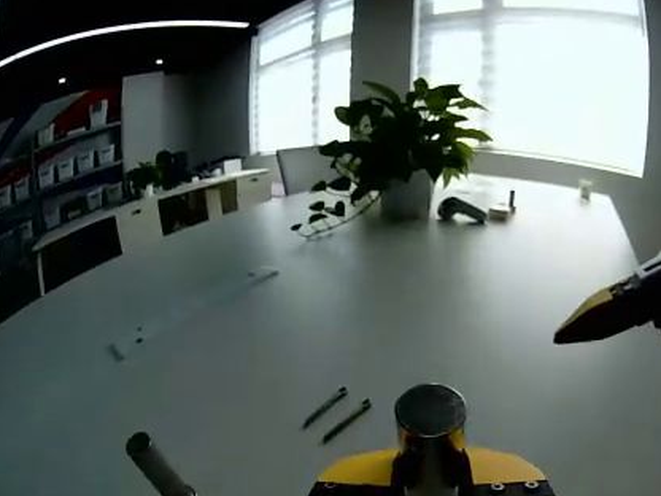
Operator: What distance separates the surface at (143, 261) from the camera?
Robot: About 74.9 centimeters
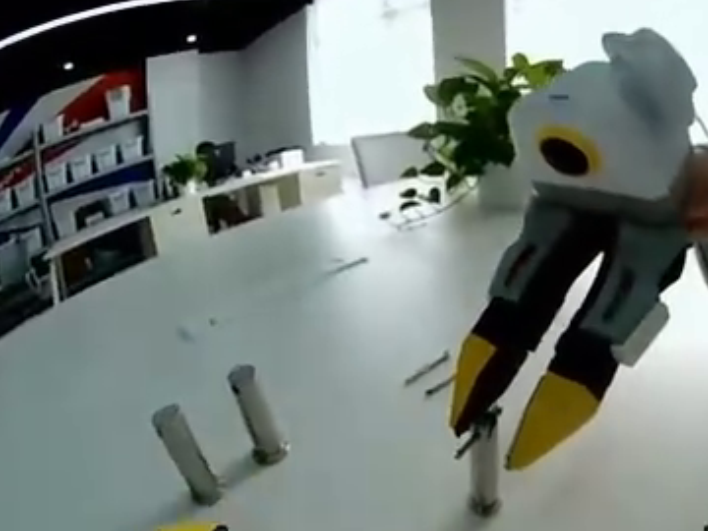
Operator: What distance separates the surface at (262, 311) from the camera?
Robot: About 50.9 centimeters
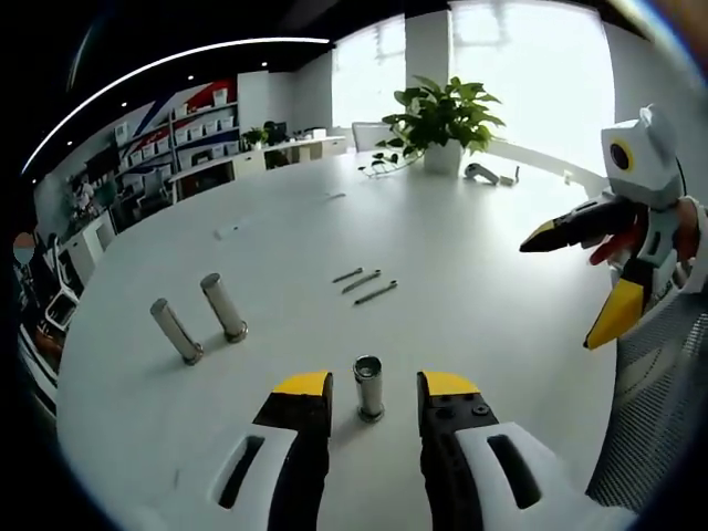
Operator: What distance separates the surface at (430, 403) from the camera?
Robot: About 8.0 centimeters
